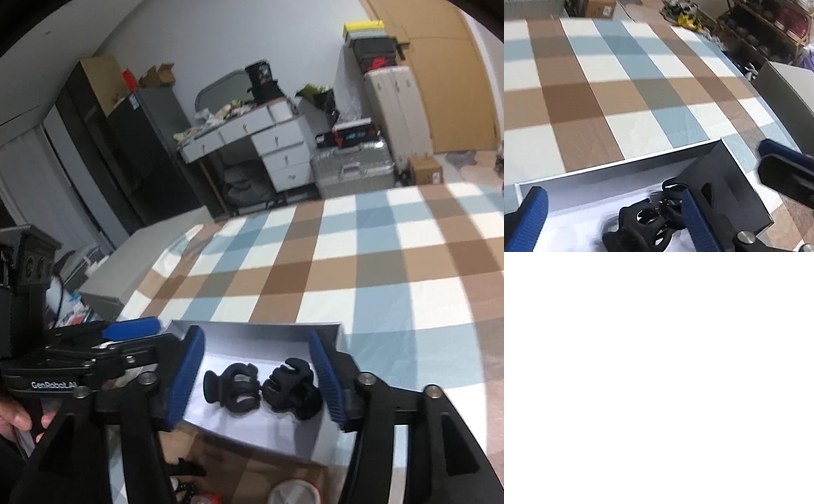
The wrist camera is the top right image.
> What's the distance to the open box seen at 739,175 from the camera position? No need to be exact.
About 21 cm.
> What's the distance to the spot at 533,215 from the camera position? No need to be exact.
About 9 cm.
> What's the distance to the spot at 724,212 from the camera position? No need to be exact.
About 22 cm.
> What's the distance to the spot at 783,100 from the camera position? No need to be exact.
About 48 cm.
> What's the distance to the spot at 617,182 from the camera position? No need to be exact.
About 19 cm.
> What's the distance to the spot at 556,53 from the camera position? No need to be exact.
About 32 cm.
